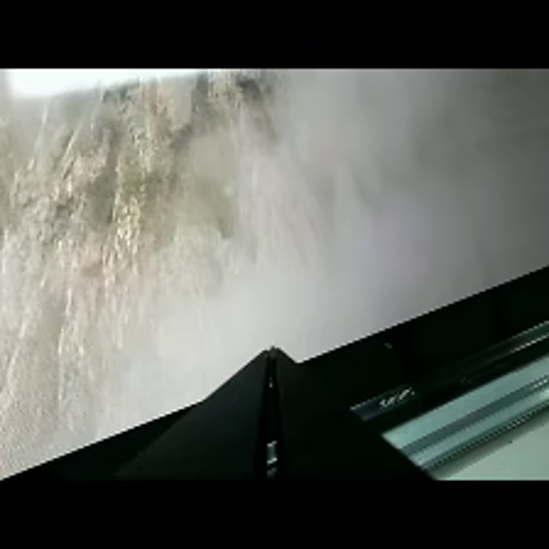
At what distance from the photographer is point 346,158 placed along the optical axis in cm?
39.6

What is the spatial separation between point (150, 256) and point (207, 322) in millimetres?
52

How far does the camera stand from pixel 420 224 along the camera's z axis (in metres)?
0.417

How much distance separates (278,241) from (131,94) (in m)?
0.125

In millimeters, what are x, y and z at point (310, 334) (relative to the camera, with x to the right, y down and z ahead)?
(35, 33, 382)

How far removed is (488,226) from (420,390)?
0.440 feet

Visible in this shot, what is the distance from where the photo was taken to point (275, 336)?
0.374 m

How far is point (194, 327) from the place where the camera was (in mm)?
354

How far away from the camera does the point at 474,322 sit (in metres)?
0.437

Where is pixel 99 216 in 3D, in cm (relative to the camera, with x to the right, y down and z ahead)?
(-8.9, -3.8, 33.4)

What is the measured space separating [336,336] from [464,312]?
109 mm

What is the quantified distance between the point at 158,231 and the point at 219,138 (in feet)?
0.230

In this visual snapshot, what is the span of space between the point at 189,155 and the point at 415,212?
166 mm

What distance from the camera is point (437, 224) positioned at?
42.3cm

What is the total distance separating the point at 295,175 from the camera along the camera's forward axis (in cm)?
38.1

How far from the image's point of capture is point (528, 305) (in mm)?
458

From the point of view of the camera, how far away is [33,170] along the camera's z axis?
0.322 m

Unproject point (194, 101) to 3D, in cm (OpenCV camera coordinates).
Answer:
(-3.7, -11.1, 35.7)
